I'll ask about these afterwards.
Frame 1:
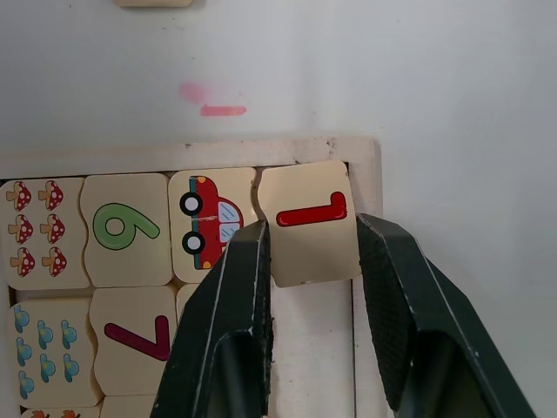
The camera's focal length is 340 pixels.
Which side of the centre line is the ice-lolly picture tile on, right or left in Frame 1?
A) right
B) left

B)

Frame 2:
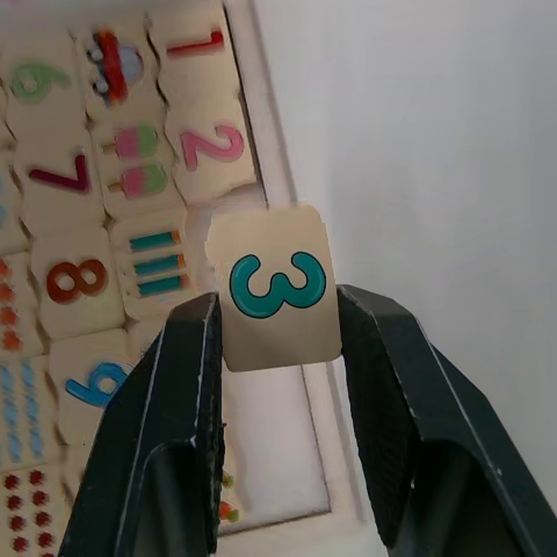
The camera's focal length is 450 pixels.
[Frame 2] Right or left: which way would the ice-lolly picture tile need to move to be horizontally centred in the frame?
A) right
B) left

A)

